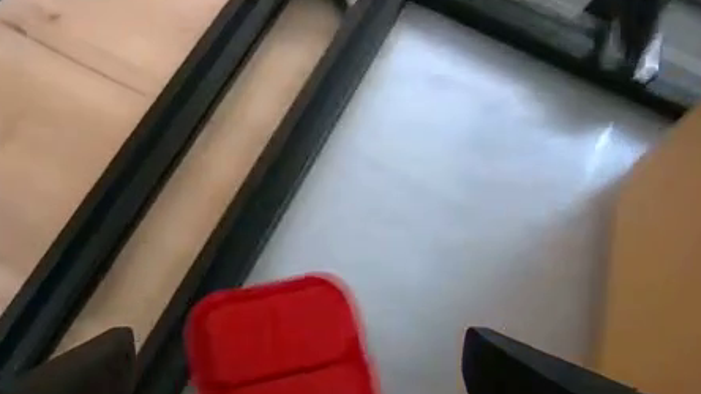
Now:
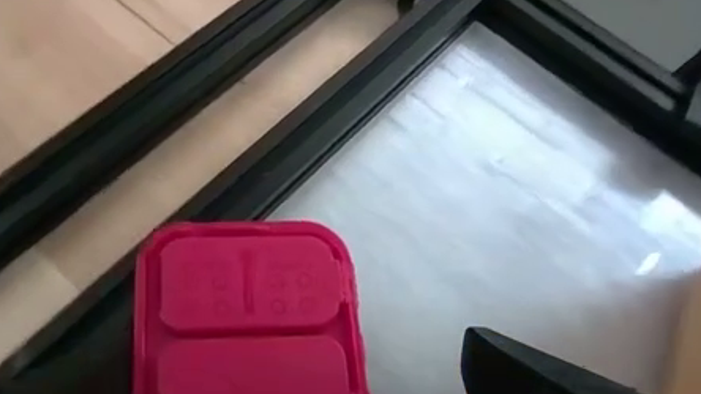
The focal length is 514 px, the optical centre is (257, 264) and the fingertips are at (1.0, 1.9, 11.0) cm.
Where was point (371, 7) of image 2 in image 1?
[310, 13]
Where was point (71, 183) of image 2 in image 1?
[97, 257]
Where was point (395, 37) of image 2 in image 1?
[343, 44]
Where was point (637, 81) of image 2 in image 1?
[556, 29]
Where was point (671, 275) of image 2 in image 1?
[602, 187]
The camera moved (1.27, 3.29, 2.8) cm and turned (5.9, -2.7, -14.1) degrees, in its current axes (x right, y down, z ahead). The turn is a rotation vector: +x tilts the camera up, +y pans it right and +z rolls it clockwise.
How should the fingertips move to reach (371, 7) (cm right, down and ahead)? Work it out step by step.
Match in image 1: (310, 13)
Lens distortion: small
Corrected for the turn = (310, 13) rotated by (-5.9, 2.7, 14.1) degrees = (383, 96)
Parallax in y = 96 - 7 = 89 px
Pixels from centre = 96 - 264 = -168 px
Depth = (focal length · move down - pixels from centre · move ahead) / parallax = (514 · 3.29 - (-168) · 2.8) / 89 = (1691.06 - (-470.4)) / 89 = 2161.46 / 89 = 24.3 cm
Right of the camera ≈ 5.5 cm
Down from the camera ≈ -12.3 cm
From the fingertips = (right, down, depth) - fingertips = (5.5, -12.3, 24.3) - (1.0, 1.9, 11.0) = (4.5, -14.2, 13.3) cm
Between the fingers? no
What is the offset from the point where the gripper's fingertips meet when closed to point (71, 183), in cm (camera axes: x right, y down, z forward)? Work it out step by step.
Match in image 1: (97, 257)
Lens distortion: small
Corrected for the turn = (97, 257) rotated by (-5.9, 2.7, 14.1) degrees = (123, 274)
Parallax in y = 274 - 183 = 91 px
Pixels from centre = 274 - 264 = 10 px
Depth = (focal length · move down - pixels from centre · move ahead) / parallax = (514 · 3.29 - 10 · 2.8) / 91 = (1691.06 - 28) / 91 = 1663.06 / 91 = 18.3 cm
Right of the camera = (x - centre x) · depth / focal length = (71 - 257) · 18.3 / 514 = -6.6 cm
Down from the camera = (y - centre y) · depth / focal length = (183 - 264) · 18.3 / 514 = -2.9 cm
From the fingertips = (right, down, depth) - fingertips = (-6.6, -2.9, 18.3) - (1.0, 1.9, 11.0) = (-7.6, -4.8, 7.3) cm
Between the fingers? no
